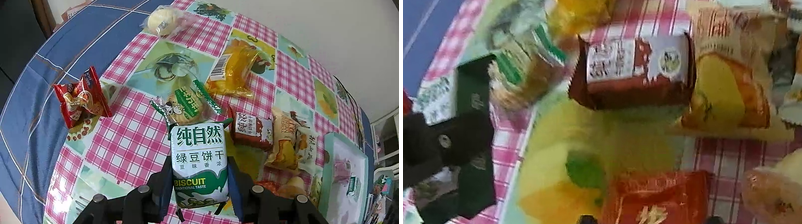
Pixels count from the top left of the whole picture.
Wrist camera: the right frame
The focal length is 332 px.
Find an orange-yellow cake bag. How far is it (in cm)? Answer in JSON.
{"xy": [730, 76], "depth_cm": 16.2}
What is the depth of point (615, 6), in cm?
25.5
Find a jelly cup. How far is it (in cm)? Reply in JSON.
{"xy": [789, 194], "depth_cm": 13.7}
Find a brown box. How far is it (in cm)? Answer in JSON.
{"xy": [635, 73], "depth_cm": 19.4}
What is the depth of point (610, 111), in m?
0.218
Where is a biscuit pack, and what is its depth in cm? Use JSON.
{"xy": [524, 72], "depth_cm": 22.1}
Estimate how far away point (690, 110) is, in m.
0.169
